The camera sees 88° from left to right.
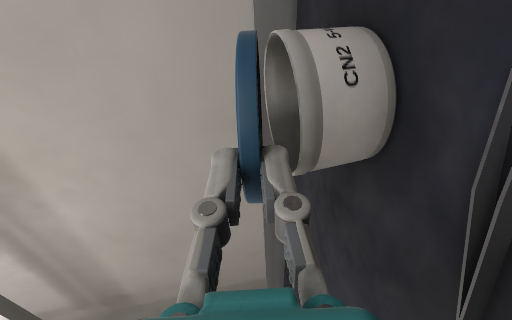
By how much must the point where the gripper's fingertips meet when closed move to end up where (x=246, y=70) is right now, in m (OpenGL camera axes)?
(-0.001, 0.043, 0.010)

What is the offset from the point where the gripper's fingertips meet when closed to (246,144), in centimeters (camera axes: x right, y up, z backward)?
(-0.2, 1.3, 0.9)

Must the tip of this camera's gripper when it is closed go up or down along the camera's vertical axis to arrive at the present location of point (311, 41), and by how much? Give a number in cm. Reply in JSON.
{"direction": "up", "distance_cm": 6.6}

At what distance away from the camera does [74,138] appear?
40.8cm

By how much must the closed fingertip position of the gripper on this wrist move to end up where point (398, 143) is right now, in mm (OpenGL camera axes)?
(78, 15, -21)

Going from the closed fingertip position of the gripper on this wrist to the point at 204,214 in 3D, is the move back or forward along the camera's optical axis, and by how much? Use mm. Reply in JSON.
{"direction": "back", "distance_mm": 28}

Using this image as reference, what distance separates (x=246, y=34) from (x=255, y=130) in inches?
1.92

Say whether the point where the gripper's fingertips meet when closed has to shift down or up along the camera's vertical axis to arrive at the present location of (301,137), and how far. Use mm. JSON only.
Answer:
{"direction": "up", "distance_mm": 18}

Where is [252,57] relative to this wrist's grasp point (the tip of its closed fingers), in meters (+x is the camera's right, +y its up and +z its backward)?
(0.001, 0.050, 0.008)

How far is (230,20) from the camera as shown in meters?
0.344

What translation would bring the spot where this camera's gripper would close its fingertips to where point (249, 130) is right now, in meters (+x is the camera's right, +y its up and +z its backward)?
(0.000, 0.019, 0.011)

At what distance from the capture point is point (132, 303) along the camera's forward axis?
78.4 cm

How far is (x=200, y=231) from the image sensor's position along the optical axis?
8.8 cm

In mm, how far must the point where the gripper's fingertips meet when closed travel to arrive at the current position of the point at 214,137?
347

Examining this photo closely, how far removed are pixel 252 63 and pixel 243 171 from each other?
0.046 m

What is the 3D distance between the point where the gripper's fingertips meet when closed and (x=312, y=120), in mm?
40

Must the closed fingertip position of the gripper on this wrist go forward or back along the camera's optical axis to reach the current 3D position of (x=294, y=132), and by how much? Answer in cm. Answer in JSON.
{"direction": "forward", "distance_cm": 8.8}

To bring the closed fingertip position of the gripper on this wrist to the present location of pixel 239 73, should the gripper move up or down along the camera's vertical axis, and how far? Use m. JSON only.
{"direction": "up", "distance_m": 0.042}

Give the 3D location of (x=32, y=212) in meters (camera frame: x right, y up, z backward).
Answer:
(-0.408, -0.096, -0.487)

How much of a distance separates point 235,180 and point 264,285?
872 mm
